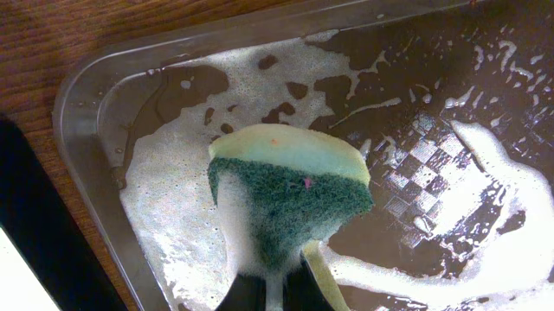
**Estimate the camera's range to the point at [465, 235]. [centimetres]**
18.4 centimetres

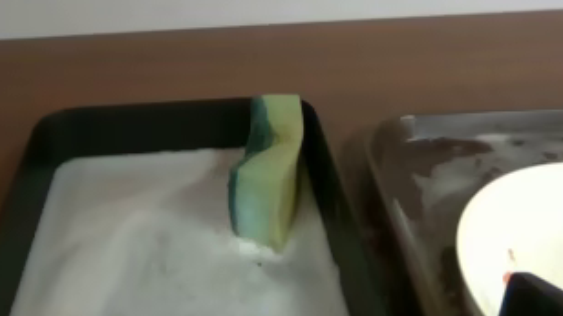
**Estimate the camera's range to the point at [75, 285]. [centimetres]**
32.3 centimetres

